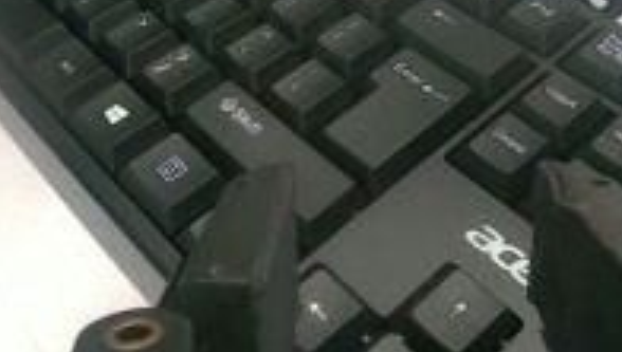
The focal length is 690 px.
When you look at this photo, can you tell me which of the two, the surface at [249, 166] or the surface at [249, 217], is positioned farther away from the camera that took it? the surface at [249, 166]
When you look at this photo, can you tell me which of the two, the surface at [306, 17] or the surface at [131, 214], is positioned farther away from the camera that took it? the surface at [306, 17]
Could you tell me how far apart the surface at [318, 166] and the surface at [249, 166] really are? 1.6 centimetres
Compute the norm of the vector from the surface at [131, 214] to the surface at [385, 169]. 5.7 centimetres
At what distance from the camera does the surface at [318, 166] appear? 15.3 centimetres
How far from the camera would you say the surface at [385, 169] is? 15.1 centimetres
how far between the surface at [306, 17] and the surface at [474, 71] 4.7 centimetres
Estimate how far from the lens the surface at [474, 71] is. 16.4 centimetres
